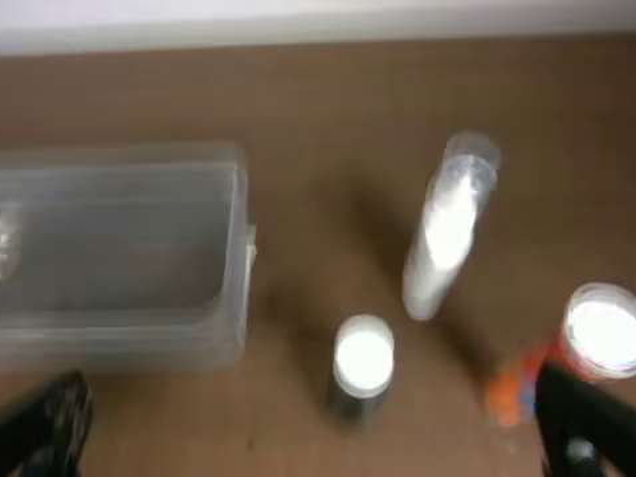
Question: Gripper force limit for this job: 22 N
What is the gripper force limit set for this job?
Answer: 22 N

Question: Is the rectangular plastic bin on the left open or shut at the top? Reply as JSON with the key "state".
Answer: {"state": "open"}

Question: Distance from camera to pixel x=471, y=347: does it exceed 20 centimeters? (Y/N)
Answer: Y.

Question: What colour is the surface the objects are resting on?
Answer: Brown

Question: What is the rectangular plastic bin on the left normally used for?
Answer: It is normally used for holding or storing small items.

